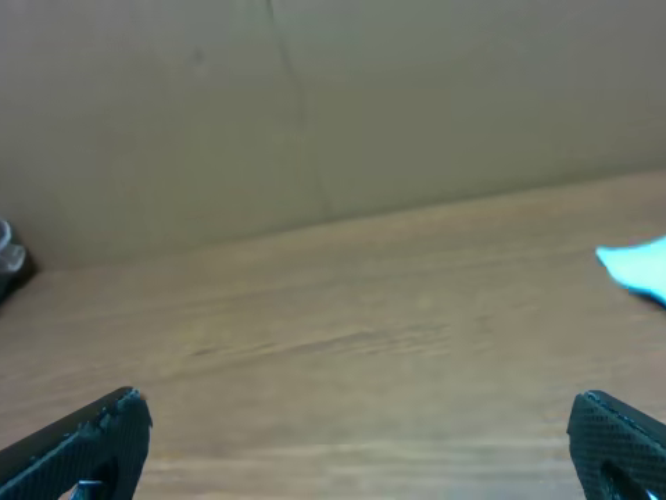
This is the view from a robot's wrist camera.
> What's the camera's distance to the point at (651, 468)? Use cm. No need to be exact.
7 cm
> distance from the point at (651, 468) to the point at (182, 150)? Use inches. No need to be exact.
24 in
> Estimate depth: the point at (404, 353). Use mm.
371 mm
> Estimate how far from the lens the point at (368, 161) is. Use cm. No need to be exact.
60 cm
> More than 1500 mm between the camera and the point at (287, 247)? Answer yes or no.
no
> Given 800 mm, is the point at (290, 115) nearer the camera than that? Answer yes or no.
yes
